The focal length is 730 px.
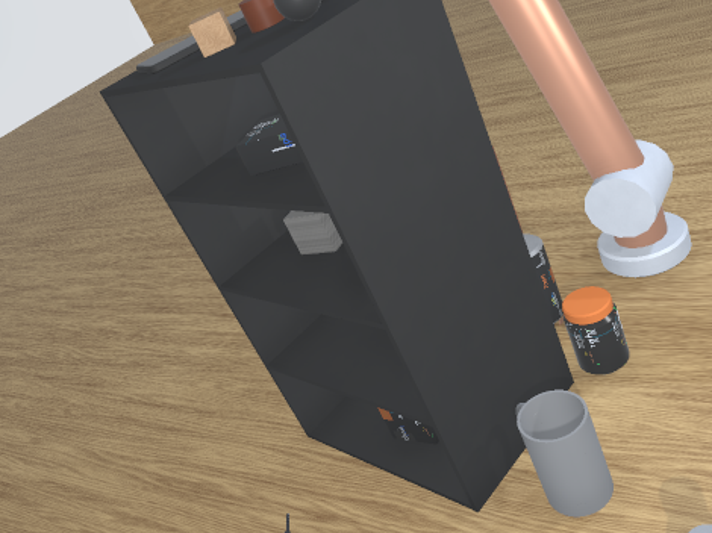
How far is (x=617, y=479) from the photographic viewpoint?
0.768 metres

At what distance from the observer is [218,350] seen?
134.1 cm

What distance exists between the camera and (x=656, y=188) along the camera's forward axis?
967 mm

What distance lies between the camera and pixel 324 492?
0.929 m

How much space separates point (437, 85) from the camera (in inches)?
27.31

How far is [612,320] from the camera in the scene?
2.825ft

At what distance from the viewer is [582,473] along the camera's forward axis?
719mm

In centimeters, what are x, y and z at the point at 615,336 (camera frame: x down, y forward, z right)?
(8.4, 87.0, 31.1)

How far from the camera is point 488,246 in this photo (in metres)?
0.770

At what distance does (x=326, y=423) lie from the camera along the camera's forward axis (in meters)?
1.031
